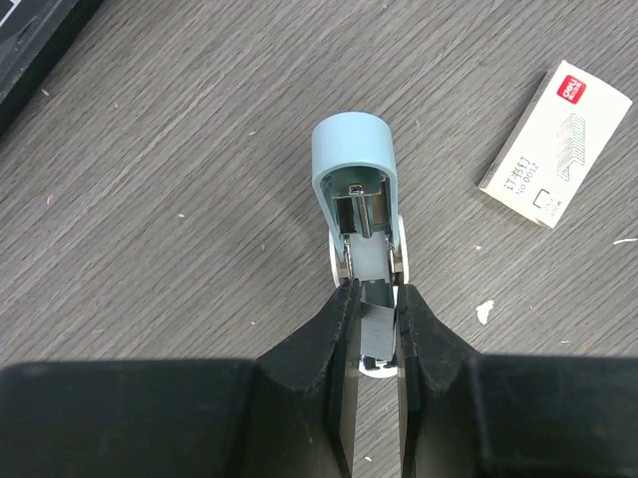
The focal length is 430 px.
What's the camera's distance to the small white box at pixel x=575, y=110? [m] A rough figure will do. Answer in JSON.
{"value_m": 0.15}
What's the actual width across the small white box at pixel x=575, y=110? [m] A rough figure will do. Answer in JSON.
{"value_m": 0.03}
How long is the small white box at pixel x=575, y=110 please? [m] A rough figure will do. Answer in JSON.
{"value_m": 0.05}
